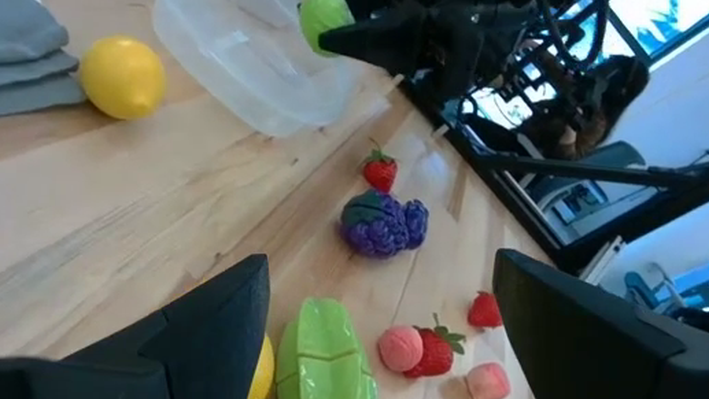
Operator: With fake shallow focus locked on the nearest part of the scene, which of the red strawberry @ [486, 318] or the yellow toy lemon @ [122, 77] would look softer?
Robot: the red strawberry
Operator: Which direction, left or right as seen in the image, should the yellow toy lemon @ [122, 77] be nudged to get it farther from the red strawberry @ [486, 318]?
Robot: left
Operator: Would turning the camera left swing it toward or away from the red strawberry @ [486, 318]?
Robot: away from
Operator: If the red strawberry @ [486, 318] and the yellow toy lemon @ [122, 77] swapped places, would the red strawberry @ [486, 318] end up farther from the camera than it is now?
Robot: no
Operator: If the image were displayed upside down on a monitor, which of the red strawberry @ [486, 318] or the yellow toy lemon @ [122, 77] would a viewer see further up the screen?
Robot: the red strawberry
